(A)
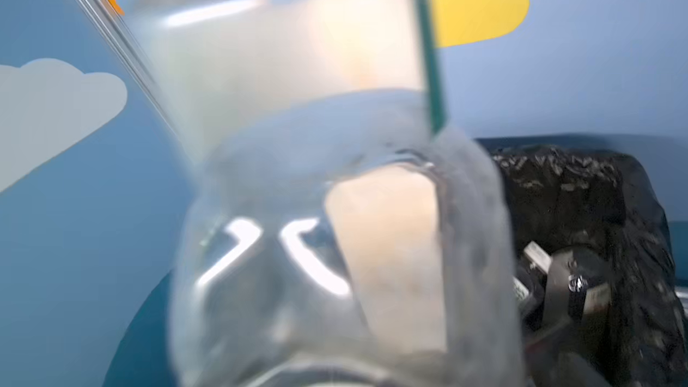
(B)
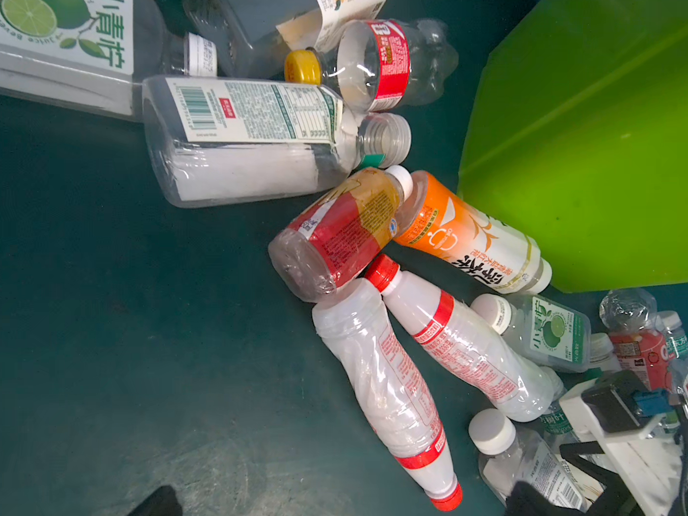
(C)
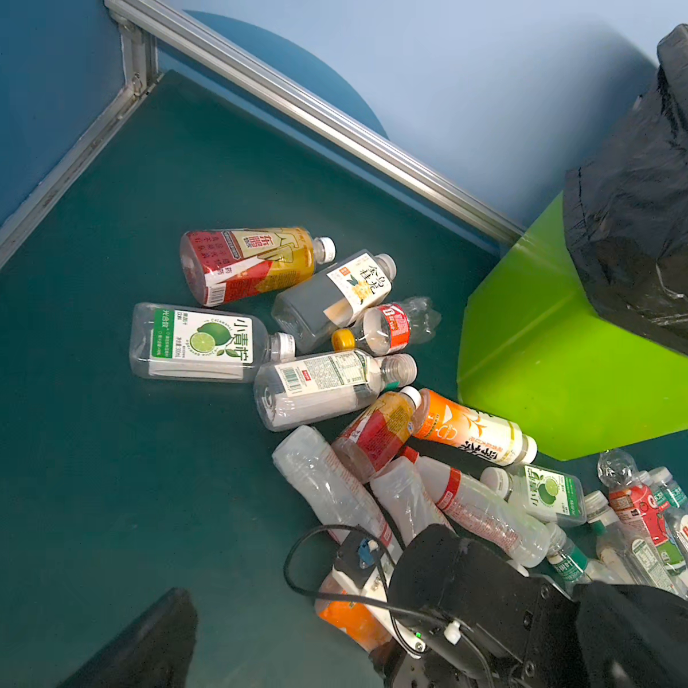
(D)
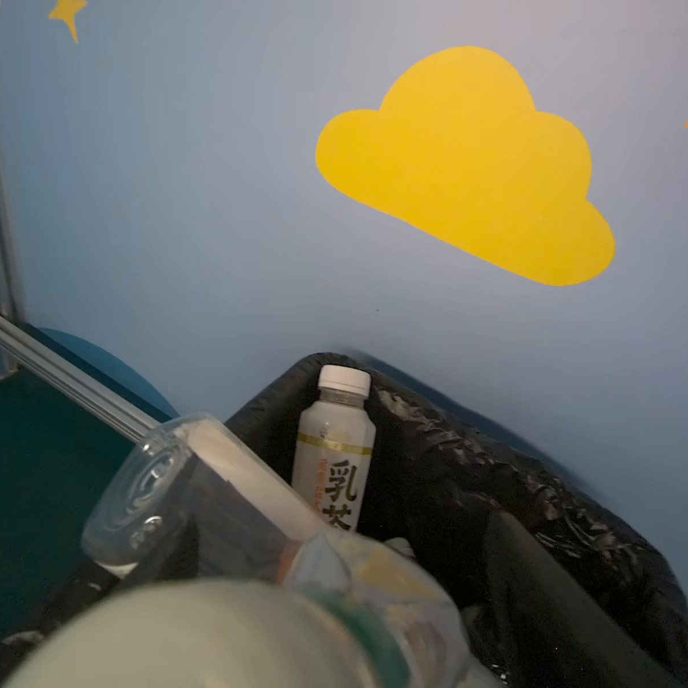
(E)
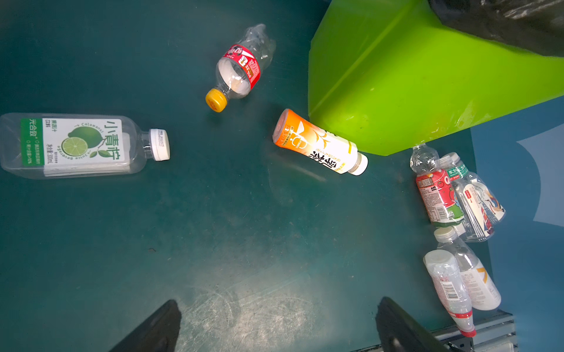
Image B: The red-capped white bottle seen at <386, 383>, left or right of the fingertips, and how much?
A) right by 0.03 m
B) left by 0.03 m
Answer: A
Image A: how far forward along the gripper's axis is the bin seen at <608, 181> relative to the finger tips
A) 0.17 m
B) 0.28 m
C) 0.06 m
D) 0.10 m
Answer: B
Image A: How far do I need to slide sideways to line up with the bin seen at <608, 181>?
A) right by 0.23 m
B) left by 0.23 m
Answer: A
